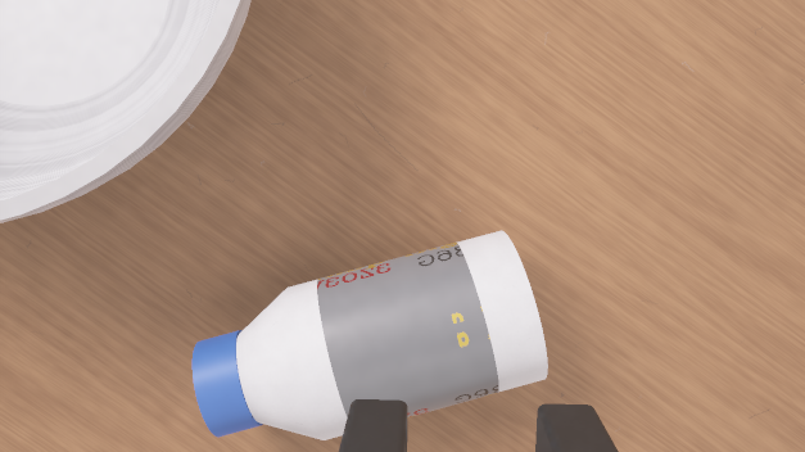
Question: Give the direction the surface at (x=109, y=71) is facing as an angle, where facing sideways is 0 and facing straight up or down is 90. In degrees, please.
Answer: 90

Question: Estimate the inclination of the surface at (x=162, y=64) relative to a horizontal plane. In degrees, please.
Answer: 45

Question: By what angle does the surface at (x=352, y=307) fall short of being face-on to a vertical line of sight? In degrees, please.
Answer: 39

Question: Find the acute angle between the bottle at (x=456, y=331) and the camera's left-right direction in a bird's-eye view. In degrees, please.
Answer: 15

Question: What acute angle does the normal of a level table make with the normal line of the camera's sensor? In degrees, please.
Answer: 2

